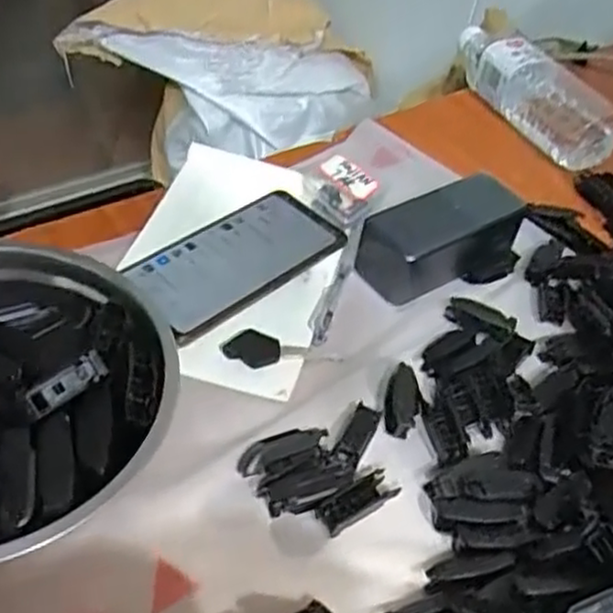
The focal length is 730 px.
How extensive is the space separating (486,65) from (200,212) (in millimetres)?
345

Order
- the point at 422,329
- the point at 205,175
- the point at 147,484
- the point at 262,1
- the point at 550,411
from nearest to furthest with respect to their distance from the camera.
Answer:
the point at 147,484, the point at 550,411, the point at 422,329, the point at 205,175, the point at 262,1

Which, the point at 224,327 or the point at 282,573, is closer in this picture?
the point at 282,573

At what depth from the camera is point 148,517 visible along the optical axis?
1.293 ft

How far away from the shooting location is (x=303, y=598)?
376 mm

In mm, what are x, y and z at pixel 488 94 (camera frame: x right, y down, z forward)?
(180, -209, 720)

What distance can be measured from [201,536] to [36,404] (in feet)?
0.366

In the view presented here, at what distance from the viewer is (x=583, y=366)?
0.488m

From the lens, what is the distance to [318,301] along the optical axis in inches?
20.18

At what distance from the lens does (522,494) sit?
0.417m

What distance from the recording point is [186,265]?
1.704 feet

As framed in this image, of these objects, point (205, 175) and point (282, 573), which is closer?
point (282, 573)

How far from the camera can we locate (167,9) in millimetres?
1080

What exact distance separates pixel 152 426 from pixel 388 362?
0.584ft

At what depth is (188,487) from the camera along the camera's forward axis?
1.338 feet

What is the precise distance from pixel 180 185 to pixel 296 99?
0.643 metres

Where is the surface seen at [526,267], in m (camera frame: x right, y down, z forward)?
(0.169, -0.030, 0.561)

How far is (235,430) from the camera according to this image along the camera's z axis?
0.442m

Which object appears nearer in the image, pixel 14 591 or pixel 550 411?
pixel 14 591

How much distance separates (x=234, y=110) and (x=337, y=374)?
2.464 ft

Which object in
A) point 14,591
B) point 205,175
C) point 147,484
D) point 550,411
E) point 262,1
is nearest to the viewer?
point 14,591

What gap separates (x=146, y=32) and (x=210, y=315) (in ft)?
2.482

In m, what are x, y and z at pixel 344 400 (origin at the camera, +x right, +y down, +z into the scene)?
(0.023, 0.058, 0.454)
